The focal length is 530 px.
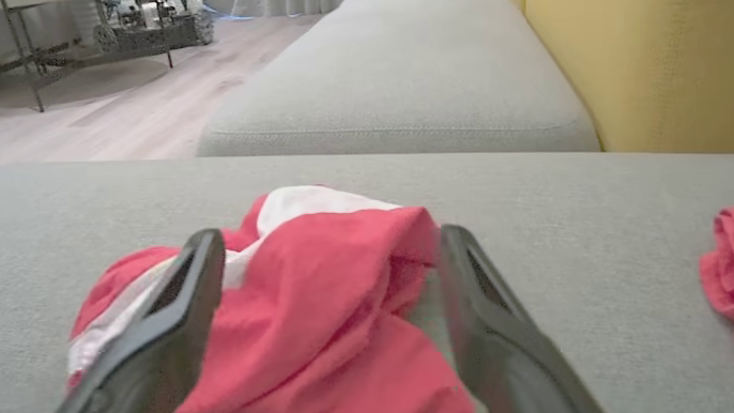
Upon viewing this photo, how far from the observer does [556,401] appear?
0.244 ft

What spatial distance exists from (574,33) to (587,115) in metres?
0.23

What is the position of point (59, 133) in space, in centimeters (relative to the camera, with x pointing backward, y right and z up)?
(-180.8, -111.1, 26.0)

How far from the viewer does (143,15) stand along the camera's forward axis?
2.86 metres

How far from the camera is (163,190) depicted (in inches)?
18.33

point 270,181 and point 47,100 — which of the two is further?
point 47,100

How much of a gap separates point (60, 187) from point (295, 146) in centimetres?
30.5

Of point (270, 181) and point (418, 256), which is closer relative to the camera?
point (418, 256)

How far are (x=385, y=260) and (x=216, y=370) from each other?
3.35 inches

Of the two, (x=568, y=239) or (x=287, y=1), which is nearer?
(x=568, y=239)

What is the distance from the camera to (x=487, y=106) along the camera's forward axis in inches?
27.83

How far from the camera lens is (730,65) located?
1.817 ft

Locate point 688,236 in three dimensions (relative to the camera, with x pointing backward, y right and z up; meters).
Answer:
(-0.356, 0.203, -0.018)

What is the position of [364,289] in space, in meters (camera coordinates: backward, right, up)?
(-0.229, -0.001, -0.035)

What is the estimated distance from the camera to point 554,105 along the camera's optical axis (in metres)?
0.71

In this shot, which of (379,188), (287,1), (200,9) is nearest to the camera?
(379,188)

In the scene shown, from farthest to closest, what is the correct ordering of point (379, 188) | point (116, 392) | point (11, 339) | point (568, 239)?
point (379, 188) > point (568, 239) > point (11, 339) > point (116, 392)

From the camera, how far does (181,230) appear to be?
39.6 centimetres

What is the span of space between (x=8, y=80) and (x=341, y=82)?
8.420ft

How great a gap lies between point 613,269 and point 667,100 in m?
0.36

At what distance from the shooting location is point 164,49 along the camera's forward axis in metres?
2.63

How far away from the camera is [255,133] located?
2.379ft

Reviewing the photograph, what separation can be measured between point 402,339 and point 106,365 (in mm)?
182
